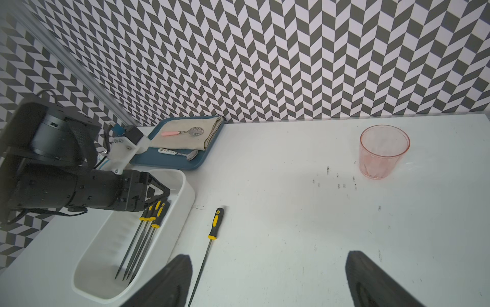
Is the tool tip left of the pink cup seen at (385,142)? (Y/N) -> Y
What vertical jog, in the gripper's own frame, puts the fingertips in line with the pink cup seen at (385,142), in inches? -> down: 1.2in
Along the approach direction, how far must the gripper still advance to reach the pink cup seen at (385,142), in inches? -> 9.7in
